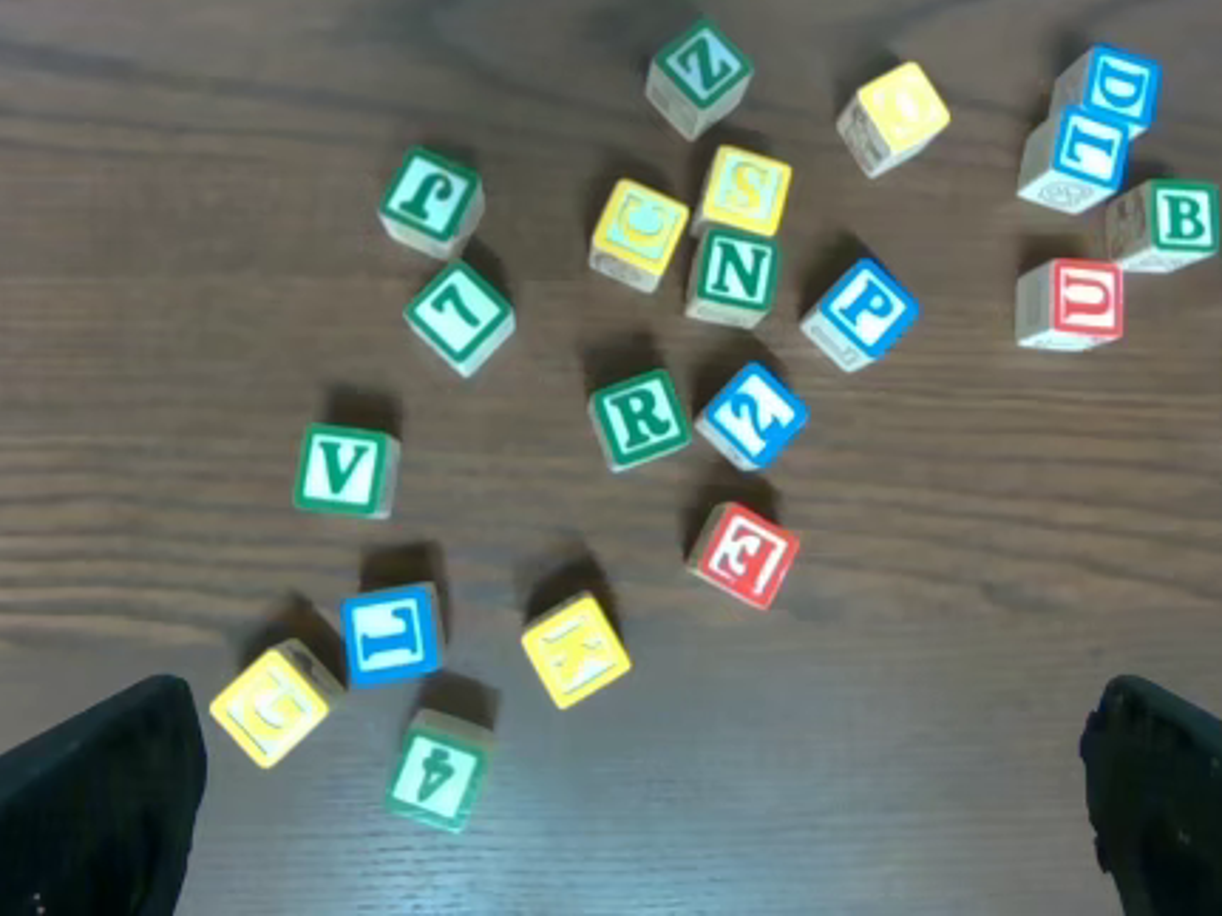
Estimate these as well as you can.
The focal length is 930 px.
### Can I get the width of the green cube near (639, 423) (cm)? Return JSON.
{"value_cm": 3.2}

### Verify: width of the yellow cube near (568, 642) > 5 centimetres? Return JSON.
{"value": false}

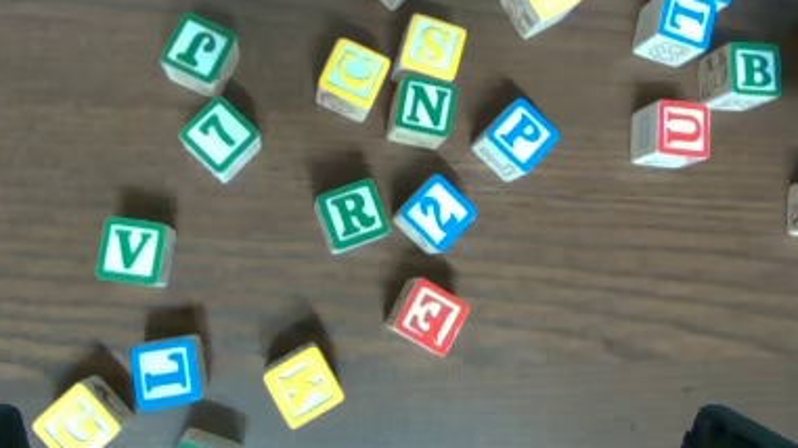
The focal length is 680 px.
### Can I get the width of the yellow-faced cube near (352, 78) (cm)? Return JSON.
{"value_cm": 2.9}

